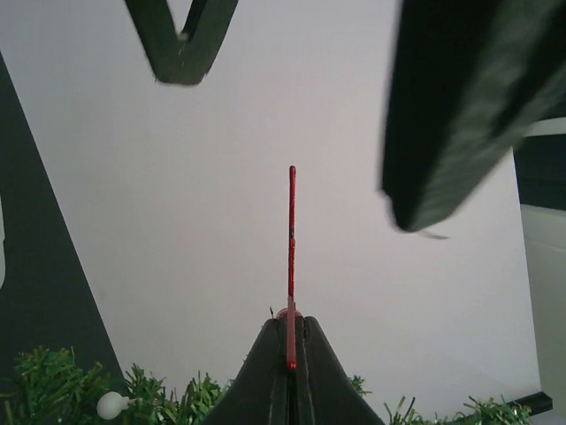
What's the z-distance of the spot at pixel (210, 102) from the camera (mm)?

661 millimeters

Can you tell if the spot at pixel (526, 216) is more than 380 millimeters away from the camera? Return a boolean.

true

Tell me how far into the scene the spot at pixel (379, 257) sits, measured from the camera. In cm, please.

74.3 centimeters

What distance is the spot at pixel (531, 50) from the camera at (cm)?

4.3 centimeters

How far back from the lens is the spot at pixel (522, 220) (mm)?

769 millimeters

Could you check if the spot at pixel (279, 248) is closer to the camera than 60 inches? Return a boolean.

true

